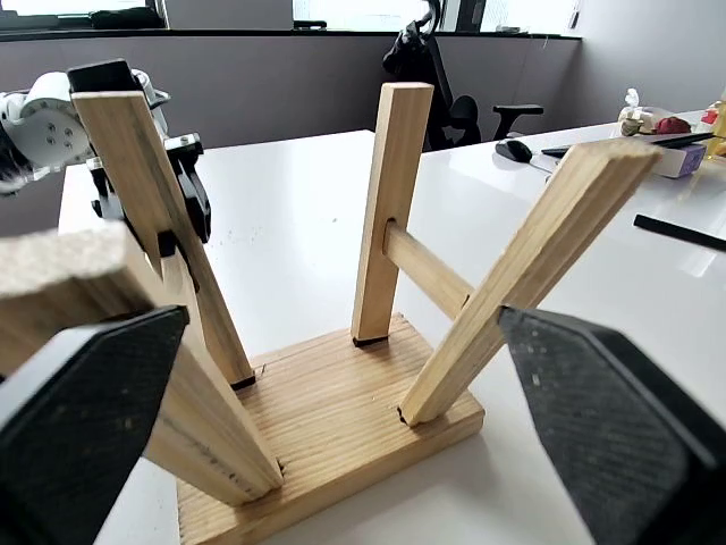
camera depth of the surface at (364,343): 31.6 centimeters
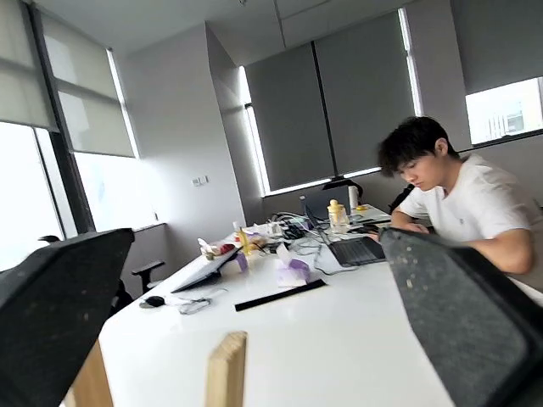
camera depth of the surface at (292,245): 125.2 centimeters
